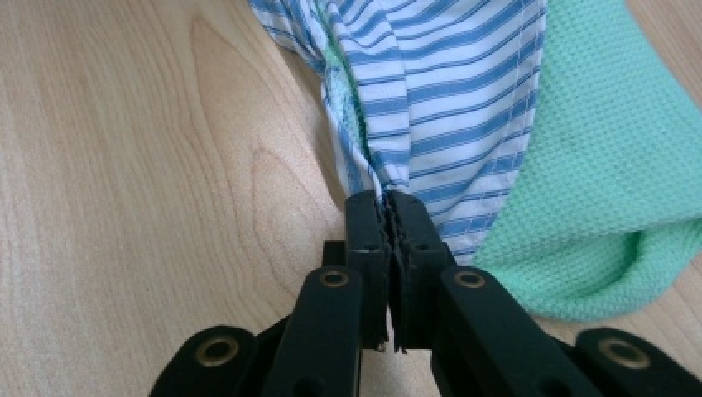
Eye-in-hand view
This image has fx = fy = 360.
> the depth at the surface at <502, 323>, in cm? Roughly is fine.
6 centimeters.
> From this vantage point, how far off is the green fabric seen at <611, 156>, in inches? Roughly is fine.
5 inches.
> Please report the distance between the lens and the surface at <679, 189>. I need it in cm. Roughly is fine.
12 centimeters.
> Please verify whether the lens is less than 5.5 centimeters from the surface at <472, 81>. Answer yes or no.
No.
